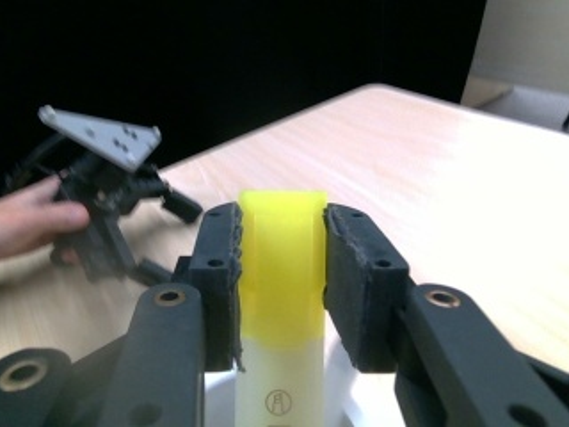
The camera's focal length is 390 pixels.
(1) What's the spatial distance between pixel column 196, row 79 and pixel column 475, row 25 in centimetres? Round it. Format: JSON
Solution: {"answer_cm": 92}
(2) I wonder if pixel column 196, row 79 is further away from the camera than pixel column 381, row 257. Format: JSON
Solution: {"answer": true}
(3) How far away does pixel column 473, row 241 sit from the point where this was shot in centimetres? Round it. Format: JSON
Solution: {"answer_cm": 34}
(4) What's the depth to pixel column 335, row 210 in centimetres? Round it. Format: JSON
Solution: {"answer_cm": 10}
(5) Give the depth of pixel column 422, row 232 relative to the camera. (Unit: centimetres) Round it. Format: JSON
Solution: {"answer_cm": 35}
(6) how far away is pixel column 475, row 25 from the camera in this shot
(Unit: centimetres) Round it. Format: JSON
Solution: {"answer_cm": 125}
